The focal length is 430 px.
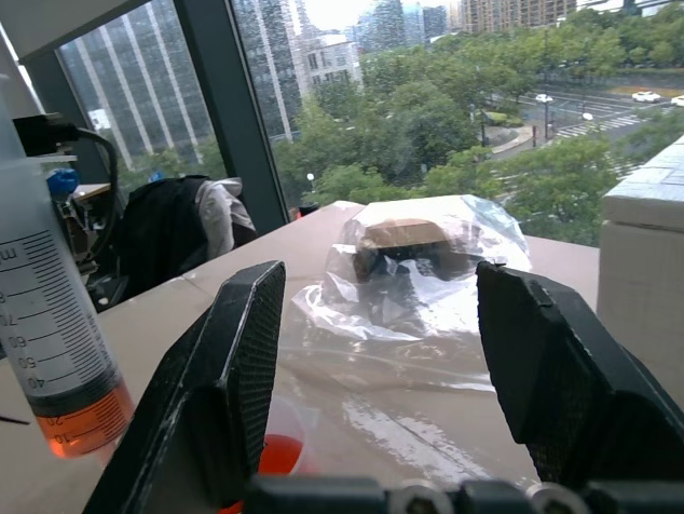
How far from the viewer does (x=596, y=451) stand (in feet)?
0.206

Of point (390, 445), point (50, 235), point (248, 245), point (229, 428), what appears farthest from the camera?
point (248, 245)

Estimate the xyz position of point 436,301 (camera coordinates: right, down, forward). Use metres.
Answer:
(0.089, 0.042, 0.404)

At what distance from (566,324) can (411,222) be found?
1.323 ft

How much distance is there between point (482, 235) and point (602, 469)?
406 millimetres

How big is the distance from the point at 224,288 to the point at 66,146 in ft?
0.765

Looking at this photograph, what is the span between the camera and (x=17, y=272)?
22.0cm

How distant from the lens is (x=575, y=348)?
0.213 ft

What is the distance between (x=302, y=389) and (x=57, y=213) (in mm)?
252

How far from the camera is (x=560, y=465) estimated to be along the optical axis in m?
0.067

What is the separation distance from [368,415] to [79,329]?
22.5cm

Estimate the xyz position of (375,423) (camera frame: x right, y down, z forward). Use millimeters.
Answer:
(27, 135, 345)

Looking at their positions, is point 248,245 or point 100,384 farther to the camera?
point 248,245

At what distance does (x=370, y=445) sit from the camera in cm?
32.8

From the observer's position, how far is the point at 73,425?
0.251 metres

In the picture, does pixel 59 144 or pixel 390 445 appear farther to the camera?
pixel 390 445

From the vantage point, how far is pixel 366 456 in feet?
1.051

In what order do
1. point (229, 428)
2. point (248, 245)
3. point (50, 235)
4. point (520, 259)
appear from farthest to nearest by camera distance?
point (248, 245) > point (520, 259) > point (50, 235) > point (229, 428)

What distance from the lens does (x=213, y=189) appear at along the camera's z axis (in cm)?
94.5

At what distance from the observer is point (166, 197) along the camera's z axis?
94.0cm

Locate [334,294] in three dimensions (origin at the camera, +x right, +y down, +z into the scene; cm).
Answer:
(-0.8, 4.2, 47.7)

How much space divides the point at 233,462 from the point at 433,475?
0.889 ft

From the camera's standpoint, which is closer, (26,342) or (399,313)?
(26,342)
